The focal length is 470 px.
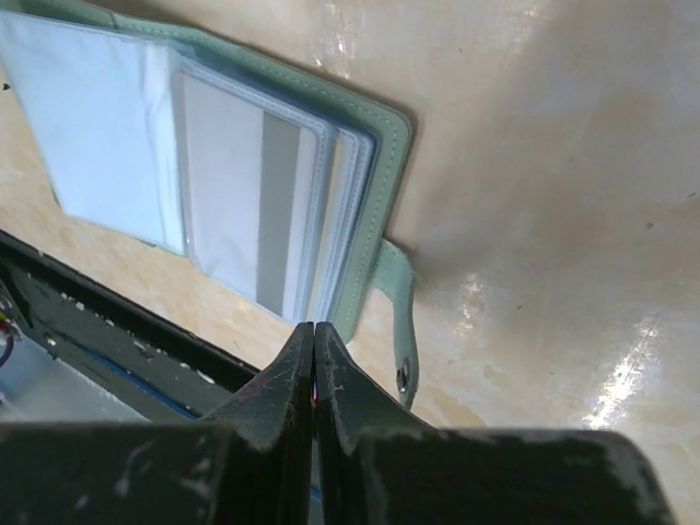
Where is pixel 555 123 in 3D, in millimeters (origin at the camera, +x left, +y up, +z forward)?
(-46, 32, 109)

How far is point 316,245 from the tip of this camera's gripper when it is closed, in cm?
3.0

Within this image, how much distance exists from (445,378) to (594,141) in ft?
0.337

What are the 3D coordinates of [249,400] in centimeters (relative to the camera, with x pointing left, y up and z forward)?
(1.8, -2.5, 8.4)

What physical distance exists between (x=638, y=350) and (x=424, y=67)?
0.312 feet

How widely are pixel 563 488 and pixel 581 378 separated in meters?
0.131

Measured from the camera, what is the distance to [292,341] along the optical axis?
0.122 m

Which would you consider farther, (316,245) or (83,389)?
(83,389)

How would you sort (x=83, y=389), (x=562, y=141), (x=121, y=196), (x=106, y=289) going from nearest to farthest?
(x=562, y=141) < (x=121, y=196) < (x=106, y=289) < (x=83, y=389)

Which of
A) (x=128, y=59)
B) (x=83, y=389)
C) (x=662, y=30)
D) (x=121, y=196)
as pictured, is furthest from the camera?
(x=83, y=389)

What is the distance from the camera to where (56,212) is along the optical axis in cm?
27.4

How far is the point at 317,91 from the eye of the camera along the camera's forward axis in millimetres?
134

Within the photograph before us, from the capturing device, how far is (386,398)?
0.287 ft

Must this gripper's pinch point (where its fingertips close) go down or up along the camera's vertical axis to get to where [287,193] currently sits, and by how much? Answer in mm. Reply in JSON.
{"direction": "up", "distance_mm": 43}

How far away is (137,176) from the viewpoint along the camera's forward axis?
177 millimetres

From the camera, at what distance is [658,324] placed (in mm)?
124

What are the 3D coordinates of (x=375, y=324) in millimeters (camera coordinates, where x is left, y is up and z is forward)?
(-9, -24, 182)

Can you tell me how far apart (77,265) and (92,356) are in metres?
0.114

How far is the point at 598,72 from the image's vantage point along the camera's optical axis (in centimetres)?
10.0

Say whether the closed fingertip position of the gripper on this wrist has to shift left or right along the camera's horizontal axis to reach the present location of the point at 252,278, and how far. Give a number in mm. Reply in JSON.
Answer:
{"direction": "left", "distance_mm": 28}

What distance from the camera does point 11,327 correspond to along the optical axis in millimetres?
463

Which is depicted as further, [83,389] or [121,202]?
[83,389]

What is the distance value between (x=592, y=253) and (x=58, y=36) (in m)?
0.172

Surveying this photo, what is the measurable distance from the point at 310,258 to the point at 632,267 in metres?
0.095

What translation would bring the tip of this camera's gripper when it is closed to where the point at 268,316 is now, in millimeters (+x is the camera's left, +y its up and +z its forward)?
(27, -4, 70)

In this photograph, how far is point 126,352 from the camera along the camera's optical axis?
1.137 ft

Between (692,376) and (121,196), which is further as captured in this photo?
(121,196)
